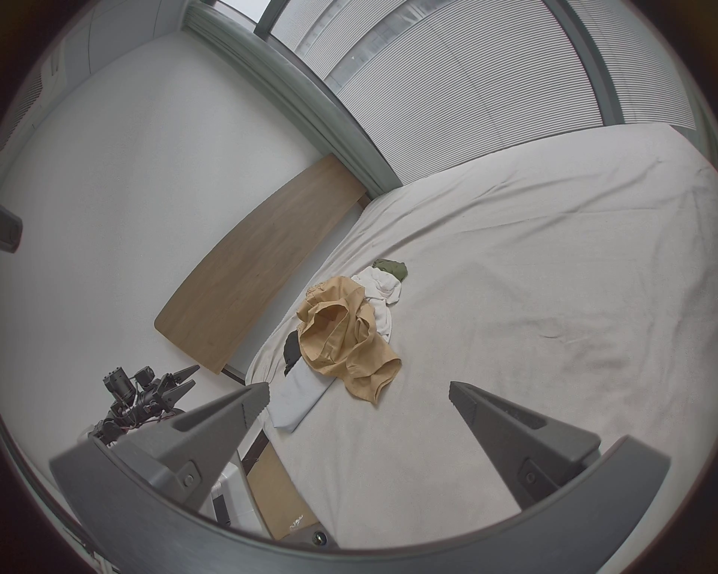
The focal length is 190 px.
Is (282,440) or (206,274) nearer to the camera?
(282,440)

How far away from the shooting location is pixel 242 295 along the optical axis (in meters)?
0.86

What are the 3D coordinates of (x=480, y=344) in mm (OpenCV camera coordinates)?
(208, 97, 289)

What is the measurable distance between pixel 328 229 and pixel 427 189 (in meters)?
0.62

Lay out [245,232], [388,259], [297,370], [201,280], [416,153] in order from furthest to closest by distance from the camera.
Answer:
[416,153] → [245,232] → [201,280] → [388,259] → [297,370]

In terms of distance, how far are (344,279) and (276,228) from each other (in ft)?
2.07

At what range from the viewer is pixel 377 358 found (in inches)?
15.41

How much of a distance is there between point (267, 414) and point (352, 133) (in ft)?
4.85

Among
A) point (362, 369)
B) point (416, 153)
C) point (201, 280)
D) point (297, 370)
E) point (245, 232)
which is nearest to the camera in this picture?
point (362, 369)

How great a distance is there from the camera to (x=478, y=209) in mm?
518

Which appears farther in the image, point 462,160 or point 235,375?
point 462,160

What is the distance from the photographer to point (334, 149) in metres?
1.16

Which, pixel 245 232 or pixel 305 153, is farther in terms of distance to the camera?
pixel 305 153

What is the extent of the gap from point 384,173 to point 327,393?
130.5 cm

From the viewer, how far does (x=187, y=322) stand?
0.70m

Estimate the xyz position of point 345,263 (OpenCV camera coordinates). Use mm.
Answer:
(-57, -113, 891)

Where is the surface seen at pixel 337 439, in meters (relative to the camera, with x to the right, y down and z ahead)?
(-0.041, 0.305, 0.327)

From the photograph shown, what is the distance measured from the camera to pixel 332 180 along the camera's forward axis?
3.973 feet

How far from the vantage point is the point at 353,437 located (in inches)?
12.39

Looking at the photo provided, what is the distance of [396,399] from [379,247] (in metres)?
0.57

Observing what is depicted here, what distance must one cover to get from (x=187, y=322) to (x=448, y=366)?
3.357ft

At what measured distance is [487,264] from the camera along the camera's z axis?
1.245 feet

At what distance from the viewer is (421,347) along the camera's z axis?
1.204 ft
